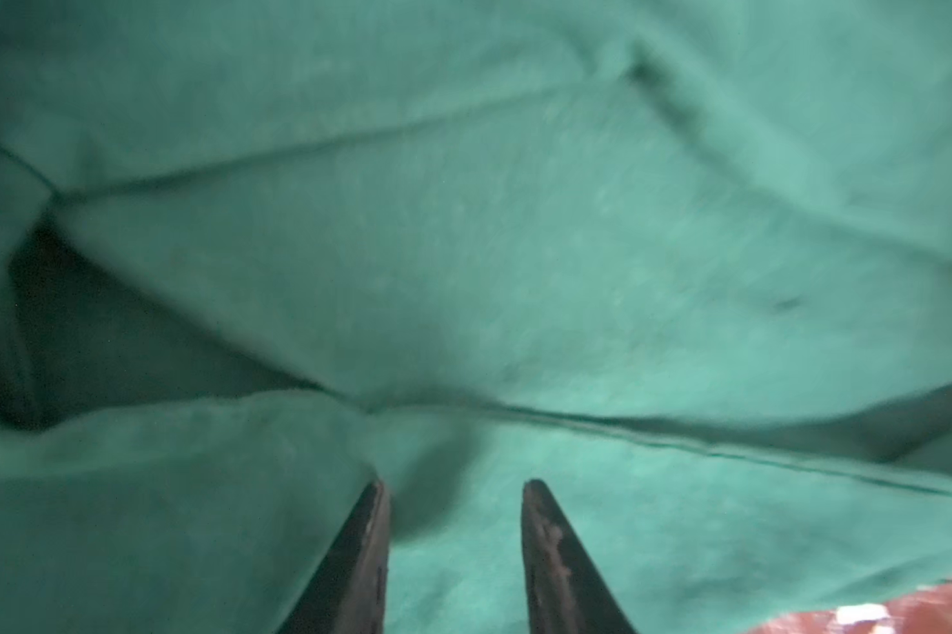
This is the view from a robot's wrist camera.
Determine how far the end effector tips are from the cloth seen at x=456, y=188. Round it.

3 in.

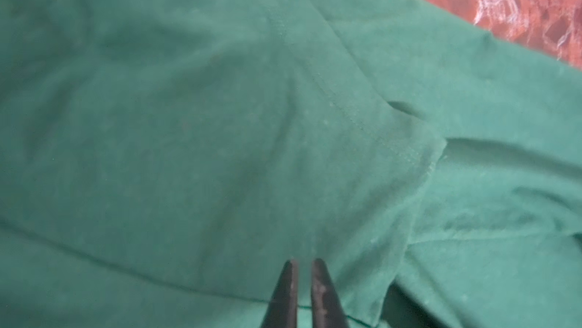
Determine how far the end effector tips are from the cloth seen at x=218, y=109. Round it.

3 in.

